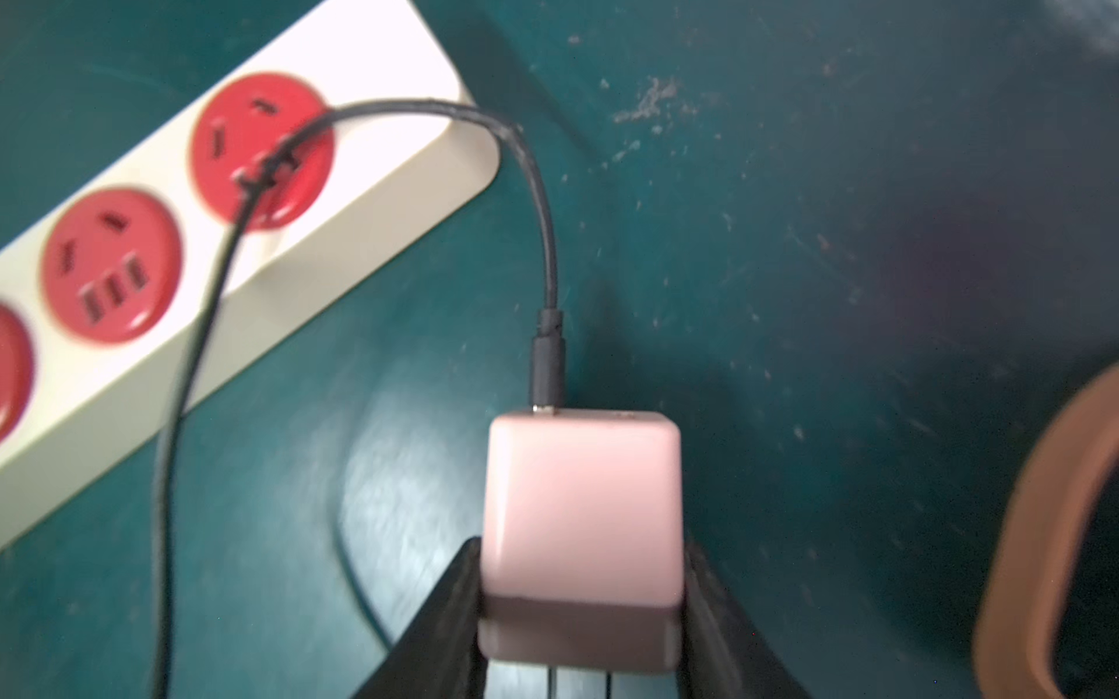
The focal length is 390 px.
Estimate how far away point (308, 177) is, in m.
0.095
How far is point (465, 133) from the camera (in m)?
0.100
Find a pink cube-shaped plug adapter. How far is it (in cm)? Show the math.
Position in the image: (584, 508)
Endpoints: (483, 536), (682, 543)
Apparent span = sqrt((682 - 483)**2 + (543 - 536)**2) = 199 px
Actual span ~ 4.0 cm
Distance from the camera = focal length * actual span / apparent span = 390 * 4.0 / 199 = 7.8 cm
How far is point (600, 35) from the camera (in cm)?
12.6
